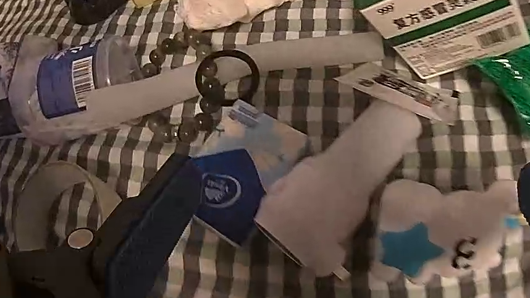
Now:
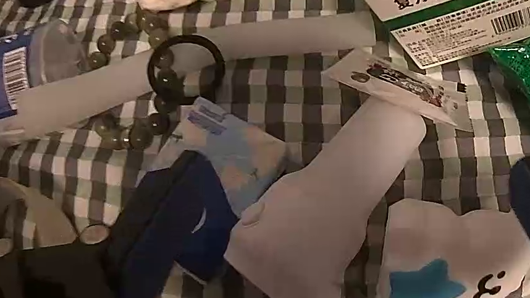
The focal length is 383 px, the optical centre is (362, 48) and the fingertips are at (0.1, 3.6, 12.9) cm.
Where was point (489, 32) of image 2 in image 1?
[476, 47]
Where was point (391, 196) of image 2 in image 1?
[390, 179]
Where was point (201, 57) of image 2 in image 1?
[239, 68]
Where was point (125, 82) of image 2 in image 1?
[175, 88]
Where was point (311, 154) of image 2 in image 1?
[326, 145]
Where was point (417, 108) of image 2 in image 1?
[416, 110]
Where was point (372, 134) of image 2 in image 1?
[376, 130]
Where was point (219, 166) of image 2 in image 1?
[253, 153]
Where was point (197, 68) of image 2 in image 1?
[236, 78]
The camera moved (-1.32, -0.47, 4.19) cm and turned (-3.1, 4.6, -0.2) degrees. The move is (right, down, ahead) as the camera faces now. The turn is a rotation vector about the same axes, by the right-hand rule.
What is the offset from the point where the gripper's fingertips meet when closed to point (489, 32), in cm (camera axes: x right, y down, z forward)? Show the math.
Match in image 1: (476, 47)
Lens distortion: small
Without the rotation = (476, 47) rotated by (3.1, -4.6, 0.2) degrees = (443, 27)
Parallax in x = 443 - 489 = -46 px
Pixels from centre = 443 - 362 = 81 px
Depth = (focal length * move right - pixels from centre * move ahead) / parallax = (383 * (-1.32) - 81 * 4.19) / (-46) = (-505.56 - 339.39) / (-46) = -844.95 / (-46) = 18.4 cm
Right of the camera ≈ 6.4 cm
Down from the camera ≈ -0.8 cm
From the fingertips = (right, down, depth) - fingertips = (6.4, -0.8, 18.4) - (0.1, 3.6, 12.9) = (6.3, -4.4, 5.5) cm
If I closed now, would that point be between the fingertips? no
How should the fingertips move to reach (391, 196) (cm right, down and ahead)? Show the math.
Match in image 1: (390, 179)
Lens distortion: small
Without the rotation = (390, 179) rotated by (3.1, -4.6, 0.2) degrees = (359, 156)
Parallax in y = 156 - 196 = -40 px
Pixels from centre = 156 - 48 = 108 px
Depth = (focal length * move down - pixels from centre * move ahead) / parallax = (383 * (-0.47) - 108 * 4.19) / (-40) = (-180.01 - 452.52) / (-40) = -632.53 / (-40) = 15.8 cm
Right of the camera ≈ 1.3 cm
Down from the camera ≈ 6.5 cm
From the fingertips = (right, down, depth) - fingertips = (1.3, 6.5, 15.8) - (0.1, 3.6, 12.9) = (1.2, 2.9, 2.9) cm
If I closed now, would that point be between the fingertips? no
